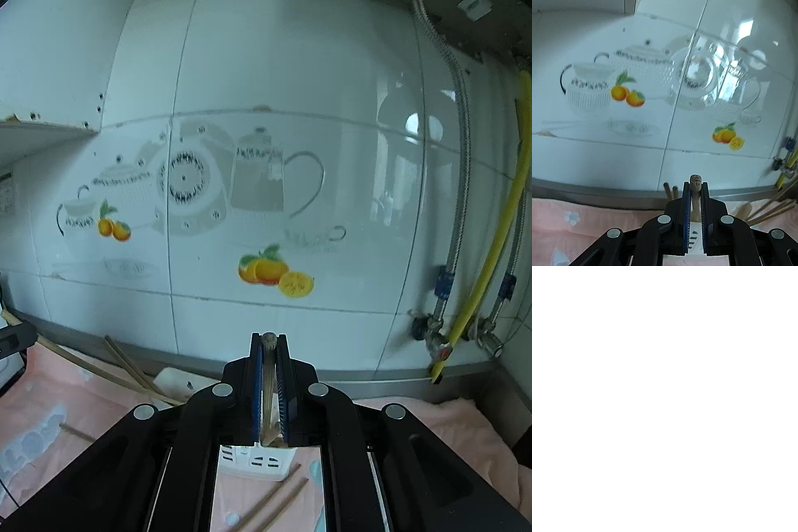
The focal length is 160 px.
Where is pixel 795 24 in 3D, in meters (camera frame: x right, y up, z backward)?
(0.359, 0.343, -0.288)

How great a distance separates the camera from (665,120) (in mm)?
320

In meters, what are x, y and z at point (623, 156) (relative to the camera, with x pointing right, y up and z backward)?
(-0.087, -0.046, -0.326)

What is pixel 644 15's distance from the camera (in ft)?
0.79

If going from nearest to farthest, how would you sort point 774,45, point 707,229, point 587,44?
point 707,229 → point 587,44 → point 774,45

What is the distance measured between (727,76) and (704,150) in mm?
172

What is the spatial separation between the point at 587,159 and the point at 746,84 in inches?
15.04

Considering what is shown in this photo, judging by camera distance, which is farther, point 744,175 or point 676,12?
point 744,175

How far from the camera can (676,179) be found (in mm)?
373

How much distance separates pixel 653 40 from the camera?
0.26m

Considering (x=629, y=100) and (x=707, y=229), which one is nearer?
(x=707, y=229)

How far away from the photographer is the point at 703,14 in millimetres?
258

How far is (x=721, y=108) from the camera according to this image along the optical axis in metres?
0.34

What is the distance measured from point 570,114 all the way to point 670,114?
0.20 meters

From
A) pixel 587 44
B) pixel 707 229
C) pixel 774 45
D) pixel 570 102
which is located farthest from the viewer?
pixel 774 45

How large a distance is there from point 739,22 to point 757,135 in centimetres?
29.4

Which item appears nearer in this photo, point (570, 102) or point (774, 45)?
point (570, 102)

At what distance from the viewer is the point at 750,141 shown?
0.39 metres

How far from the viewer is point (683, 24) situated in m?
0.26

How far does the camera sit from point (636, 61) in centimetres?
27.0

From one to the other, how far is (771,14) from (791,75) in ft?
0.61

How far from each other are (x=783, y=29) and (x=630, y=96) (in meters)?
0.43

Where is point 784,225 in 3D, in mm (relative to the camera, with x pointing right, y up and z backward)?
(417, -332, -400)
